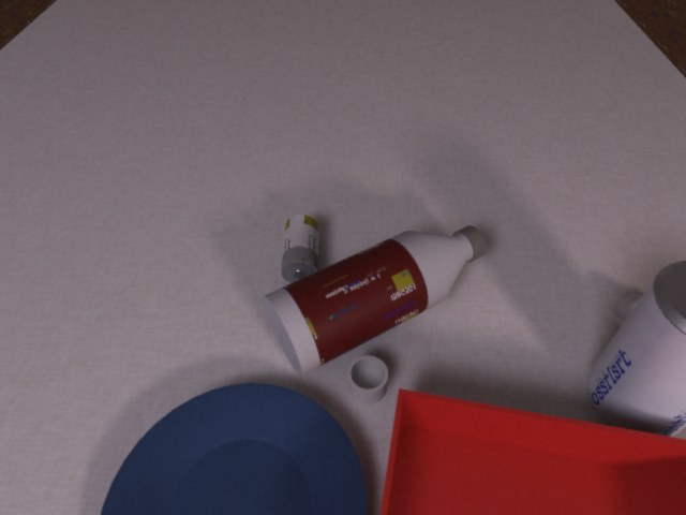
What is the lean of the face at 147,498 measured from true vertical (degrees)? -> 67°
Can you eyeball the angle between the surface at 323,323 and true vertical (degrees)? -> 48°
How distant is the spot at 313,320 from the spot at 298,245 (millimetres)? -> 108 millimetres
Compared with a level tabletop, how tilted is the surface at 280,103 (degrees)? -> 0°
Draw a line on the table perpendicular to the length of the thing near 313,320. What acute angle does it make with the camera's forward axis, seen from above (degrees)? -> 30°
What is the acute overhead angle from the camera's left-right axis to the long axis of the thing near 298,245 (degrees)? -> 89°
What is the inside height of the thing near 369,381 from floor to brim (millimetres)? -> 15 millimetres
